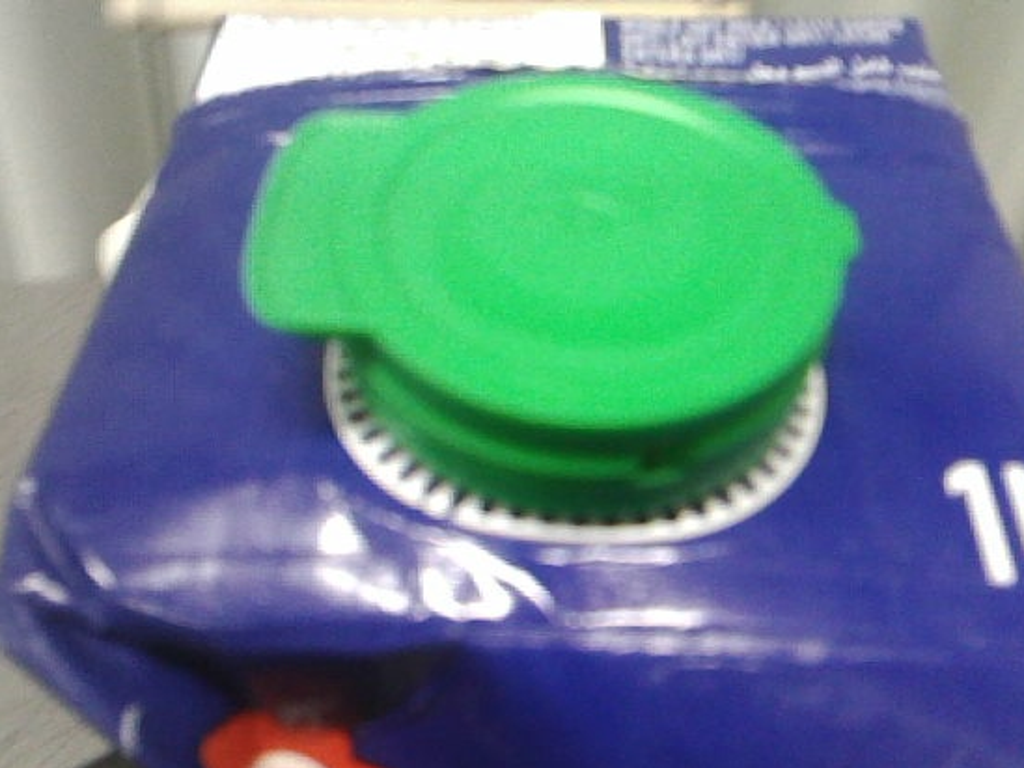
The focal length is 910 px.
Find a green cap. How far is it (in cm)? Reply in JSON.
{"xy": [575, 274], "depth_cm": 5.8}
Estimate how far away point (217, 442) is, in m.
0.060
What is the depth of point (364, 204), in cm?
6.3
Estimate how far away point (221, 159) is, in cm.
8.0
